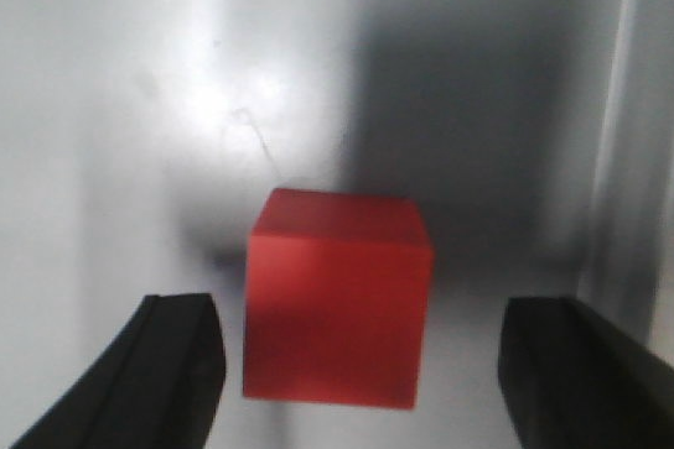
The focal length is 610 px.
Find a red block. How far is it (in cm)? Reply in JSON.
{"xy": [338, 275], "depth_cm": 11.4}
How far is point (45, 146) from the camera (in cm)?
15.1
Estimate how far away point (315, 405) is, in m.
0.167
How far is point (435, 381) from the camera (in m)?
0.163
